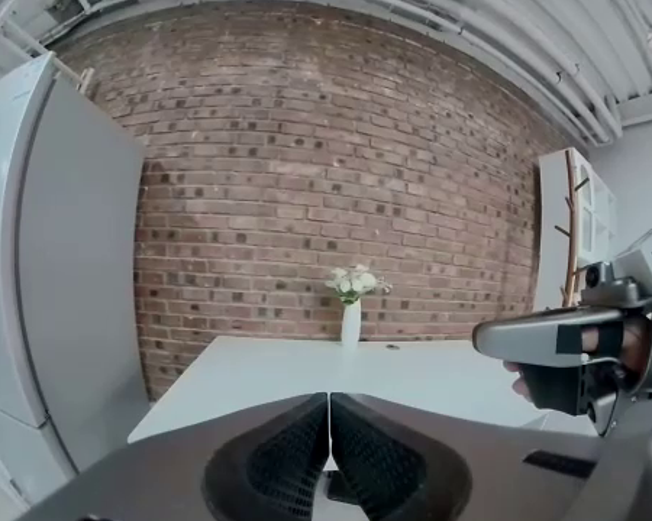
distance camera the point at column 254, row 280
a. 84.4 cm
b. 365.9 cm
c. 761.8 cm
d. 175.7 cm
a
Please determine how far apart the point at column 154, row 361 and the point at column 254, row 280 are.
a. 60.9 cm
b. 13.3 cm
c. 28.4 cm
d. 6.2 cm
a
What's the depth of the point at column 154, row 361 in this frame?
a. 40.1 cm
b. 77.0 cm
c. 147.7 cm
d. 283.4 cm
b
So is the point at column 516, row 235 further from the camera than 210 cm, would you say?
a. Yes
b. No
b
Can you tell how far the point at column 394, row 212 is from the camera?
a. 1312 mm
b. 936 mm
b
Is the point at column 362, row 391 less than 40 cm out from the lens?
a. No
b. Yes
a
